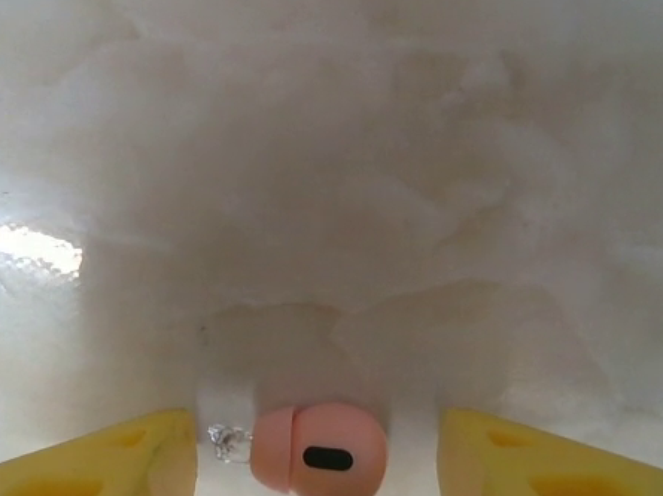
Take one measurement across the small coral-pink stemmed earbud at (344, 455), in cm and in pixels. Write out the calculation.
True span ≈ 1.6 cm
Endpoints: (294, 491), (382, 429)
Span in pixels = √((382 - 294)² + (491 - 429)²) = 108 px
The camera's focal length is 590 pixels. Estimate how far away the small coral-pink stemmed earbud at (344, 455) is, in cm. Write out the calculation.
Distance = focal length · true span / span in pixels = 590 · 1.6 / 108 = 8.7 cm
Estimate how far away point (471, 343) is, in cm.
9.2
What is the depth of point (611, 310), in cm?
9.0
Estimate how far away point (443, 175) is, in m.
0.082
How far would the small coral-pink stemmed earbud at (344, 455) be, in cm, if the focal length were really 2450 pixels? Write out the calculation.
Distance = focal length · true span / span in pixels = 2450 · 1.6 / 108 = 36.3 cm
